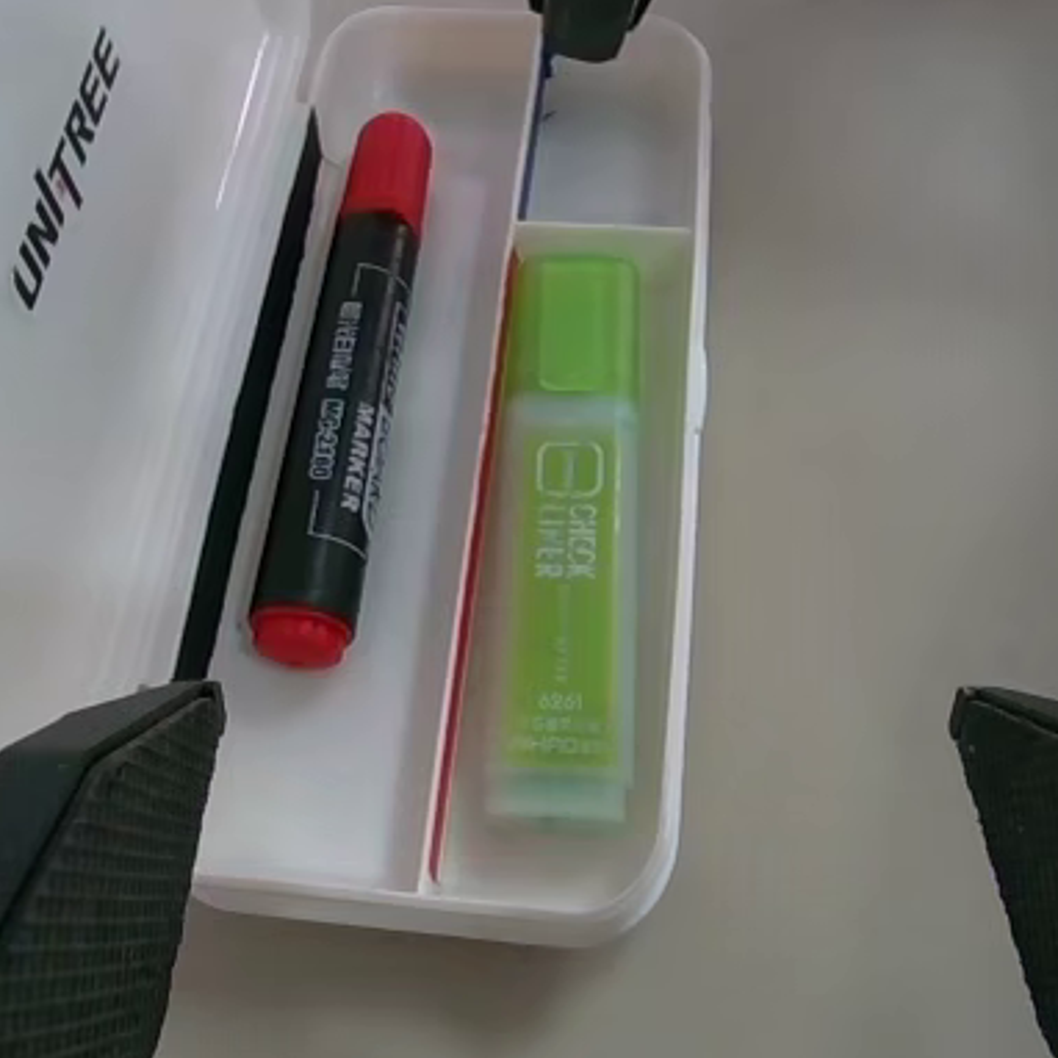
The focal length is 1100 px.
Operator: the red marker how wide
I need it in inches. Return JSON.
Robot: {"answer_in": 0.7}
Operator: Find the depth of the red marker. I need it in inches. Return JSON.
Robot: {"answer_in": 7.9}
